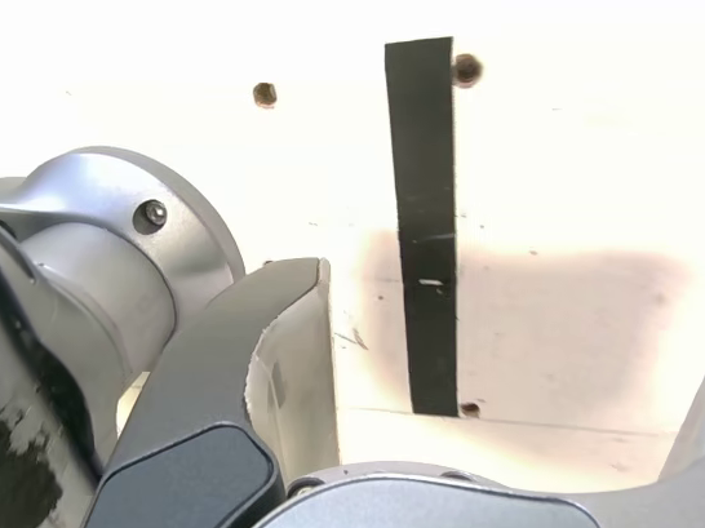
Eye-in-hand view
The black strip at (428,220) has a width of 0.8 inches.
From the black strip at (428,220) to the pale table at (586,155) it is 2.0 inches.
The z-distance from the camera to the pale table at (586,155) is 6.0 inches.
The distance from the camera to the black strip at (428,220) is 6.9 inches.
